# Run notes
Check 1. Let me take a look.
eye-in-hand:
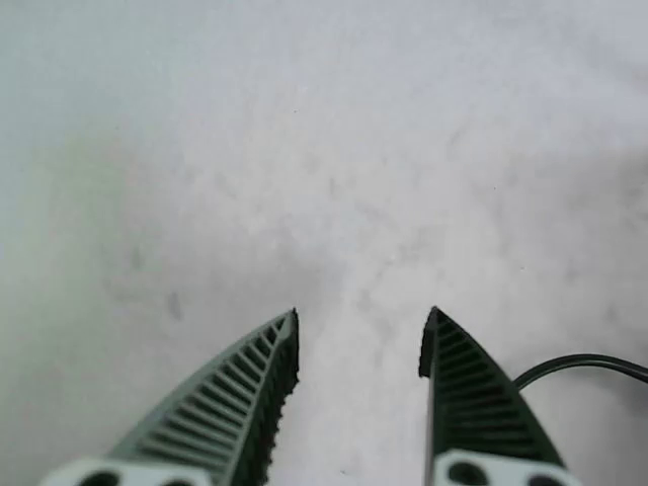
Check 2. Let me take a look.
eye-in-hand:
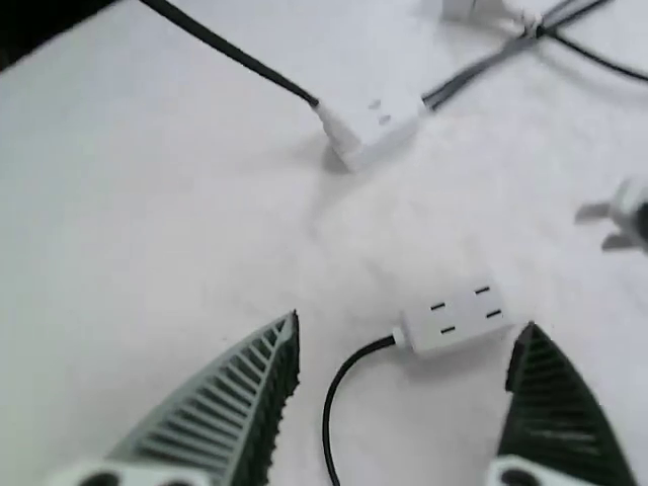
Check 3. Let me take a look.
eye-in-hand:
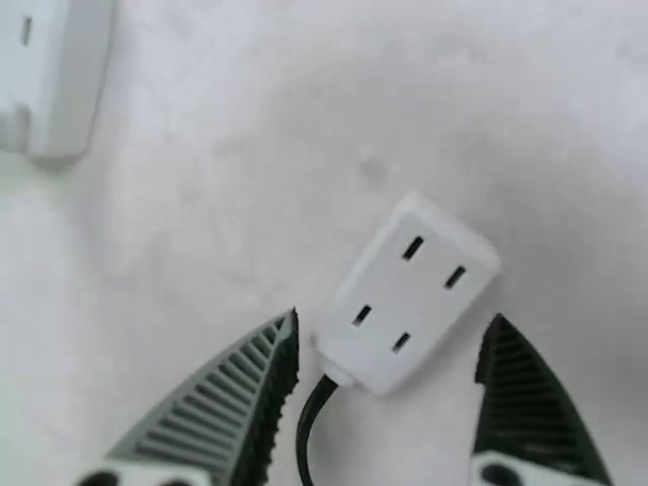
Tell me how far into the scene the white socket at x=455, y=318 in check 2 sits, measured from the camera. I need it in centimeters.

22.8 cm.

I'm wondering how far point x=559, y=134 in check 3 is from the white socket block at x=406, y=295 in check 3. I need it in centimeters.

5.9 cm.

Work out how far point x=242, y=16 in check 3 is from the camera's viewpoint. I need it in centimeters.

12.7 cm.

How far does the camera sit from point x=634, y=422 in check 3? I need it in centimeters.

13.5 cm.

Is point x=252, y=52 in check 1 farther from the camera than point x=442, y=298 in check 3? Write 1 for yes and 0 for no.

1

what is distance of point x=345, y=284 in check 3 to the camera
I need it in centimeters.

13.7 cm.

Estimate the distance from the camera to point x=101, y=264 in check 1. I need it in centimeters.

20.0 cm.

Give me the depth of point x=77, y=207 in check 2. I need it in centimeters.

31.1 cm.

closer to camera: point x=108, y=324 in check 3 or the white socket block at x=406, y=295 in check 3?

The white socket block at x=406, y=295 in check 3.

